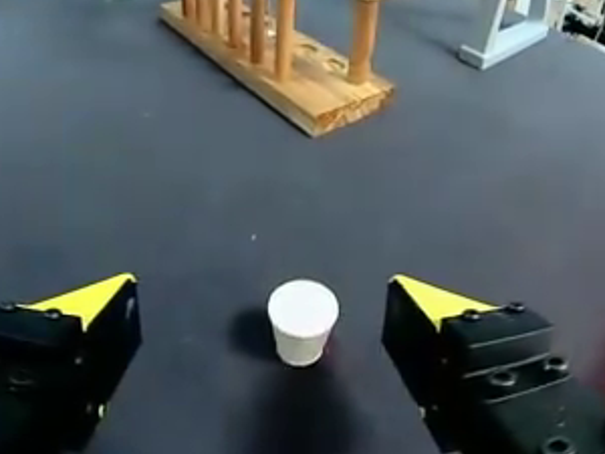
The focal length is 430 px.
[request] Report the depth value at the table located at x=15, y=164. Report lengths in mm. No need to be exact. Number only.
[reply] 202
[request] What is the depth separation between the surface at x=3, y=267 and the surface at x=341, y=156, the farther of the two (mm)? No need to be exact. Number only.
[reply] 69
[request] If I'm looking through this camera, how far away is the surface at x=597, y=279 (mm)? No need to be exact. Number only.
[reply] 167
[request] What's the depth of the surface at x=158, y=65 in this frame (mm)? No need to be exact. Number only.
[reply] 289
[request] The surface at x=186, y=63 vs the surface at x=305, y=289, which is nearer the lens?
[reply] surface at x=305, y=289
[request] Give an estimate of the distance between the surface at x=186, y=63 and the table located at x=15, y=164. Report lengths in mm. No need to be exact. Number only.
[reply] 151
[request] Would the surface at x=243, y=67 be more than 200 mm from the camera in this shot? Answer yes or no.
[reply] Yes
